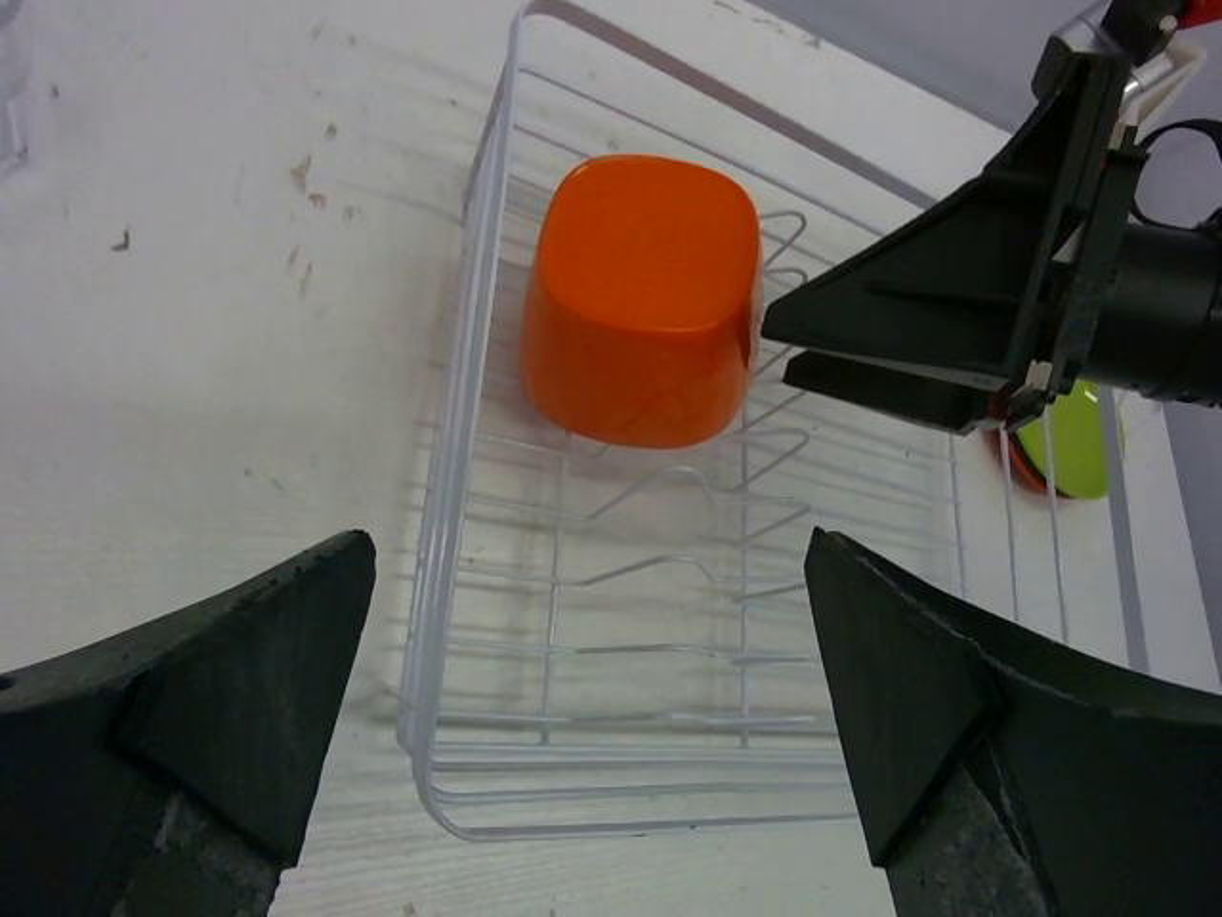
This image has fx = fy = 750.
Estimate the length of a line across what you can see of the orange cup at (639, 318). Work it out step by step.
Actual span ≈ 11.5 cm
Endpoints: (626, 443), (658, 159)
Span in the image = sqrt((658 - 626)^2 + (443 - 159)^2) = 286 px
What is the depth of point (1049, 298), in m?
0.226
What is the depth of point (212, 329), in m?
0.305
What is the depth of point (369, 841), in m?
0.294
